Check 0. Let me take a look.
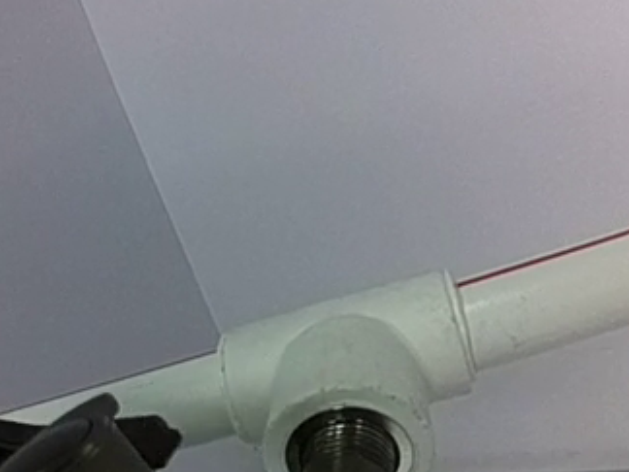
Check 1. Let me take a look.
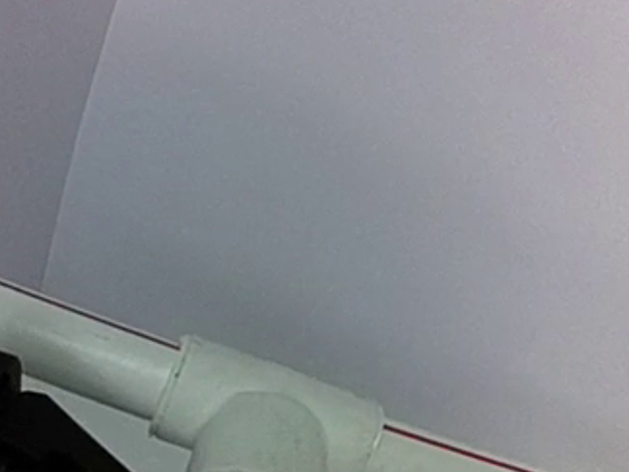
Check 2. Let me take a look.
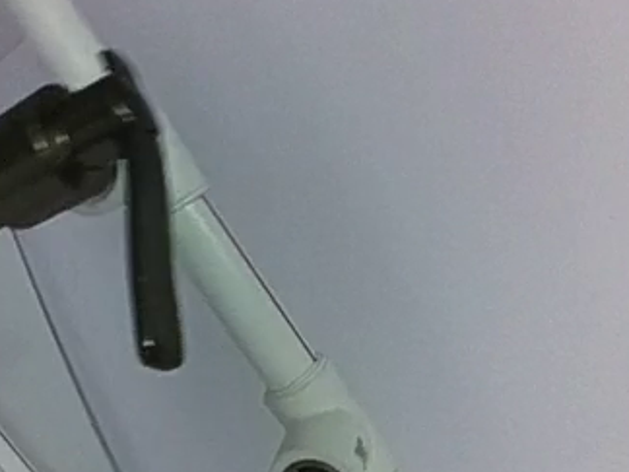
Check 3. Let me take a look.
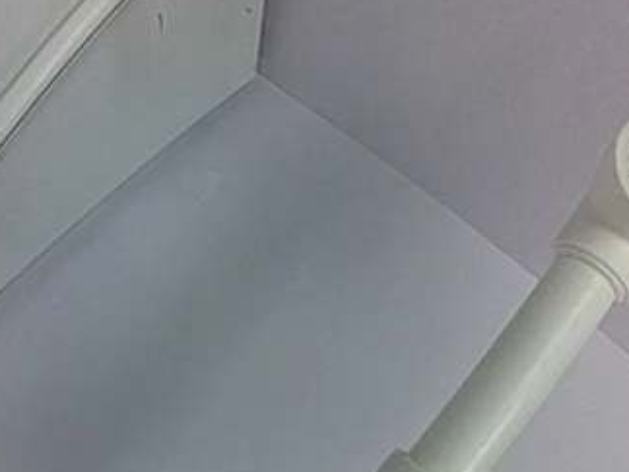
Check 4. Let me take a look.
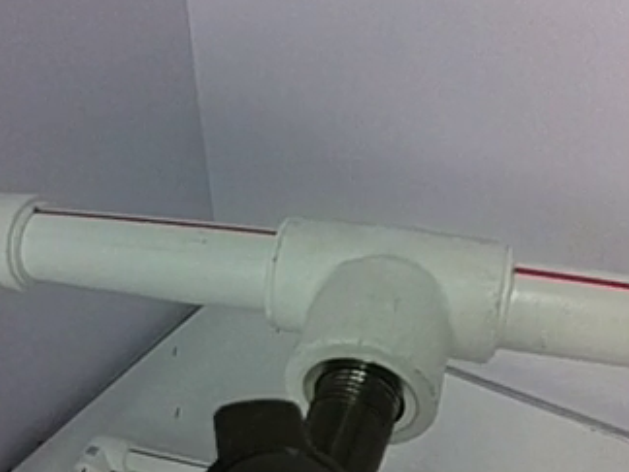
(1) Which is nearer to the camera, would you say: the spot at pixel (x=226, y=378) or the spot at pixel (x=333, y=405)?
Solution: The spot at pixel (x=333, y=405) is in front.
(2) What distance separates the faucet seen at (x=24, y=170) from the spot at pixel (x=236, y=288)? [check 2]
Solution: Around 12.4 centimetres.
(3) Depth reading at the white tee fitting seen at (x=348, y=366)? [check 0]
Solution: 14.4 centimetres from the camera.
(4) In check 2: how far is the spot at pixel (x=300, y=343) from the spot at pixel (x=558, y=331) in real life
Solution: Around 40.5 centimetres, point to point.
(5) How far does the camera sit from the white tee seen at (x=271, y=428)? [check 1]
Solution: Estimated at 17.3 centimetres.
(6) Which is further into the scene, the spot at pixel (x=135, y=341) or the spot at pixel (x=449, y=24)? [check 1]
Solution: The spot at pixel (x=449, y=24) is more distant.
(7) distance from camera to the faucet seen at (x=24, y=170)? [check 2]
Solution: Close to 14.5 centimetres.
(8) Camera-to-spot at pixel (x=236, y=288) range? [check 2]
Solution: 25.7 centimetres or so.
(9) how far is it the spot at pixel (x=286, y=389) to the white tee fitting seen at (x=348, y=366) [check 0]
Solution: 1.5 centimetres or so.
